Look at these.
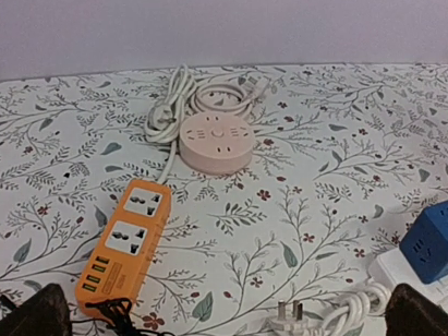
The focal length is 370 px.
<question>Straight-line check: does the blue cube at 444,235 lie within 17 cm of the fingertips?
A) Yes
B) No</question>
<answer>B) No</answer>
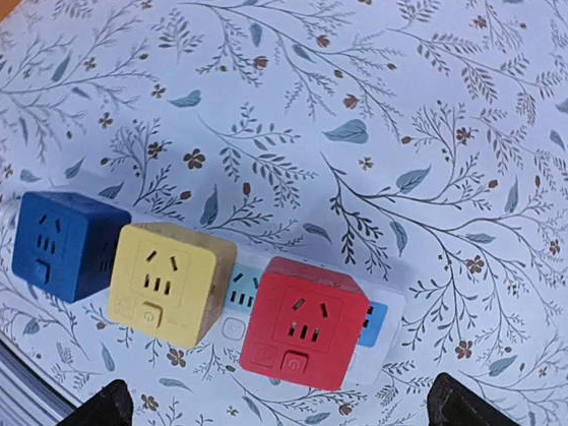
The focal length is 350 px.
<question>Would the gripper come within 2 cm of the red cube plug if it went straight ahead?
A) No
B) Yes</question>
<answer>A) No</answer>
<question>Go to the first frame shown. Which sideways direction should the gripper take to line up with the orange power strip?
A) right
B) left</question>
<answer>B) left</answer>
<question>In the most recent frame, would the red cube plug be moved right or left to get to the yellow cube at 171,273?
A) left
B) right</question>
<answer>A) left</answer>
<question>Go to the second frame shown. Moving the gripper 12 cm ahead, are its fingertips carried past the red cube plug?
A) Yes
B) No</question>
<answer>A) Yes</answer>
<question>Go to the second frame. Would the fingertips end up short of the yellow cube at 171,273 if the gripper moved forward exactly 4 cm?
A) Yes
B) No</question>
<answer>A) Yes</answer>
